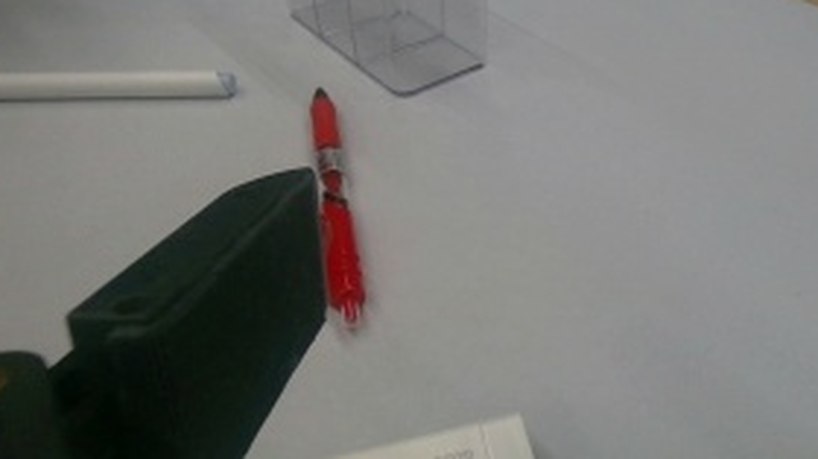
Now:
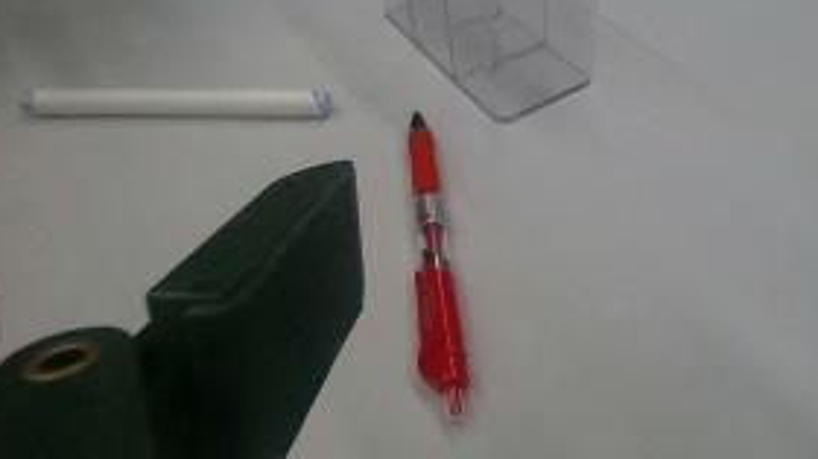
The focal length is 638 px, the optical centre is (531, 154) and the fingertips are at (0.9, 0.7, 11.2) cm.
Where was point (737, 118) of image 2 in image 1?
[622, 92]
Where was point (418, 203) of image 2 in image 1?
[319, 156]
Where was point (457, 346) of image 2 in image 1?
[352, 266]
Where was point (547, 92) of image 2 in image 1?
[444, 71]
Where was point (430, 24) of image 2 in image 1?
[335, 22]
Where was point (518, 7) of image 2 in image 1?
[417, 7]
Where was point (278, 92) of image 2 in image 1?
[182, 73]
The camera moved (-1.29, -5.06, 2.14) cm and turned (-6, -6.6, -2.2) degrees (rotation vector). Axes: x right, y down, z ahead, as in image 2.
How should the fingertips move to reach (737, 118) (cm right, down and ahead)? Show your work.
Match in image 1: (622, 92)
Lens distortion: small
With the camera's turn undone = (622, 92) rotated by (6, 6.6, 2.2) degrees = (704, 26)
Shift in y = 26 - 118 = -92 px
Pixels from centre = 26 - 154 = -128 px
Depth = (focal length * move down - pixels from centre * move ahead) / shift = (638 * (-5.06) - (-128) * 2.14) / (-92) = (-3228.28 - (-273.92)) / (-92) = -2954.36 / (-92) = 32.1 cm
Right of the camera = (x - centre x) * depth / focal length = (737 - 531) * 32.1 / 638 = 10.4 cm
Down from the camera = (y - centre y) * depth / focal length = (118 - 154) * 32.1 / 638 = -1.8 cm
Offset = (right, down, depth) - fingertips = (10.4, -1.8, 32.1) - (0.9, 0.7, 11.2) = (9.5, -2.5, 20.9) cm
Between the fingers? no
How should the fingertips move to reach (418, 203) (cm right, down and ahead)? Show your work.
Match in image 1: (319, 156)
Lens distortion: small
With the camera's turn undone = (319, 156) rotated by (6, 6.6, 2.2) degrees = (398, 83)
Shift in y = 83 - 203 = -120 px
Pixels from centre = 83 - 154 = -71 px
Depth = (focal length * move down - pixels from centre * move ahead) / shift = (638 * (-5.06) - (-71) * 2.14) / (-120) = (-3228.28 - (-151.94)) / (-120) = -3076.34 / (-120) = 25.6 cm
Right of the camera = (x - centre x) * depth / focal length = (418 - 531) * 25.6 / 638 = -4.5 cm
Down from the camera = (y - centre y) * depth / focal length = (203 - 154) * 25.6 / 638 = 2.0 cm
Offset = (right, down, depth) - fingertips = (-4.5, 2.0, 25.6) - (0.9, 0.7, 11.2) = (-5.4, 1.3, 14.4) cm
Between the fingers? no
